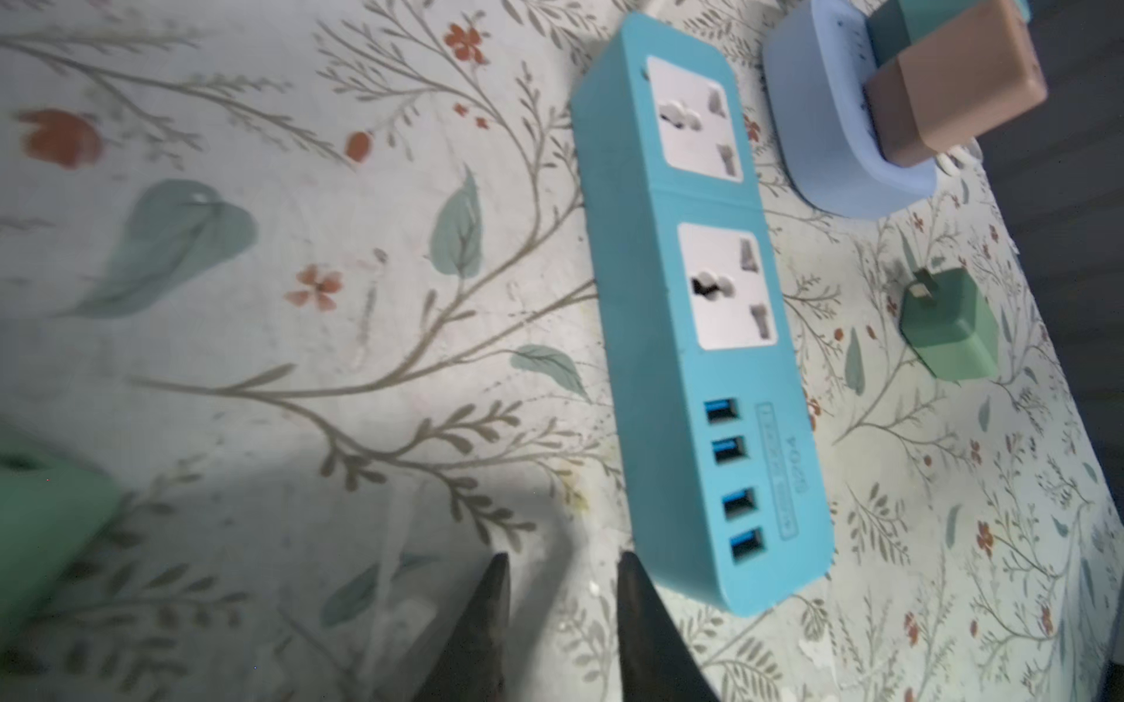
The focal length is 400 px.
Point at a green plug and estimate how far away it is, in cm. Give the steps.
Location: (950, 330)
Endpoints: (946, 270), (951, 380)
Apparent size = √((951 - 946)² + (380 - 270)²) = 110 px
Physical size ≈ 5.8 cm
Depth = focal length · physical size / apparent size = 400 · 5.8 / 110 = 21.1 cm
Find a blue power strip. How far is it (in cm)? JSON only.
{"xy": [727, 501], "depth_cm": 10.3}
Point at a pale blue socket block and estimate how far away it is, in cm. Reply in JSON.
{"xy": [821, 66], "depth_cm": 17.7}
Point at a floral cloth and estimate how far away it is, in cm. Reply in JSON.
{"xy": [302, 325], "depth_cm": 8.9}
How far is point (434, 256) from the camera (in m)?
0.106
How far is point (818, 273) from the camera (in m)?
0.194
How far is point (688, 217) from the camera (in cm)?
11.2
